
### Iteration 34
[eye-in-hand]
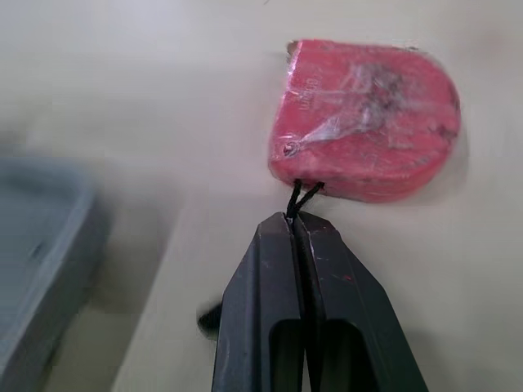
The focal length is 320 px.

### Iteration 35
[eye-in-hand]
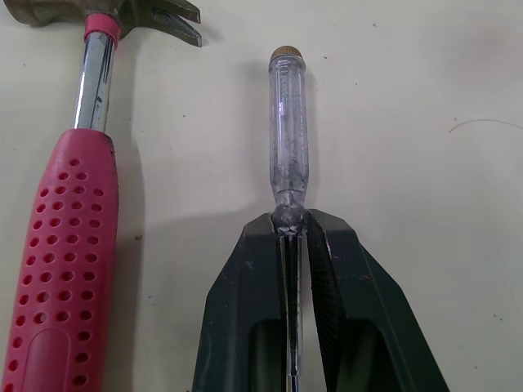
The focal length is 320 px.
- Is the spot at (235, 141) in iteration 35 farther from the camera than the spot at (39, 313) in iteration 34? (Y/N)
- Y
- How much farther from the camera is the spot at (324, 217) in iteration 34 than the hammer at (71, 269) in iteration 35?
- 0.9 inches
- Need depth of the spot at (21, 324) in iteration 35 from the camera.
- 2.9 inches
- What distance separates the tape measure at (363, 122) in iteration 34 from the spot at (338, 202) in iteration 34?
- 1.0 inches
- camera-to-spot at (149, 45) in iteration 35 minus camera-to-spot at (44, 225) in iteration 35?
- 1.7 inches
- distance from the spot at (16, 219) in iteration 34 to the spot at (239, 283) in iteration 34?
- 3.0 inches
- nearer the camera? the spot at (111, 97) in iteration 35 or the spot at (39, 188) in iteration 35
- The spot at (39, 188) in iteration 35
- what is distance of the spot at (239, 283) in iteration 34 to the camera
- 2.6 inches
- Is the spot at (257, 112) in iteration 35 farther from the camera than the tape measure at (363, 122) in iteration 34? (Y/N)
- Y
